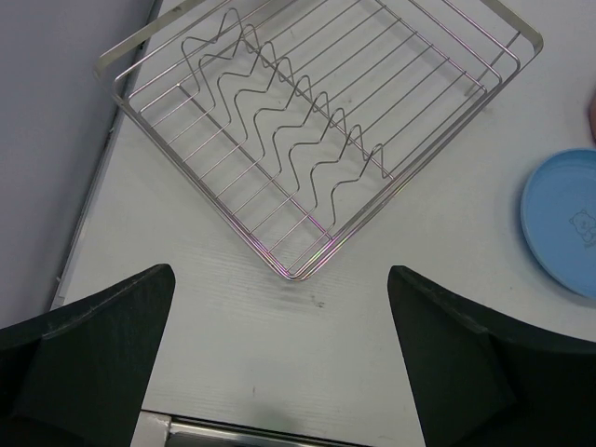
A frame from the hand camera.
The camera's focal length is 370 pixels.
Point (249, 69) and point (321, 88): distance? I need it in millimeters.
~100 millimetres

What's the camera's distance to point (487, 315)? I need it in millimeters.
~90 millimetres

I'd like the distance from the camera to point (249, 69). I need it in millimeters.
~480 millimetres

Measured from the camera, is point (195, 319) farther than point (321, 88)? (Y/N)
N

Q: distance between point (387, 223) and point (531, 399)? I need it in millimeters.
~393 millimetres

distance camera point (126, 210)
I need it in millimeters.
~431 millimetres

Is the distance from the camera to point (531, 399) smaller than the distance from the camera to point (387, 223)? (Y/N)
Y

